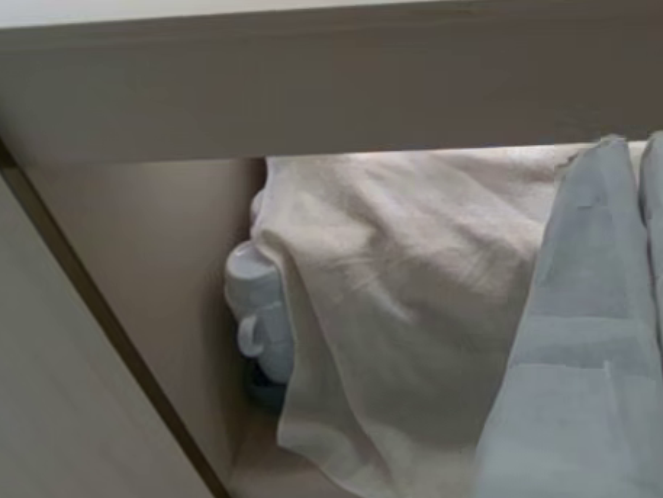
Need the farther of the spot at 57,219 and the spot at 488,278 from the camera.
the spot at 488,278
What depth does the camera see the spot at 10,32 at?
about 56.0 centimeters
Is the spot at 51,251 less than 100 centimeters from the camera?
yep
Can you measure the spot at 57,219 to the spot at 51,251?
about 2.2 centimeters
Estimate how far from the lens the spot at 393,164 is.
about 83.5 centimeters
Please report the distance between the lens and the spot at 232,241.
about 89.6 centimeters
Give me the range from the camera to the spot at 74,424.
about 84.0 centimeters
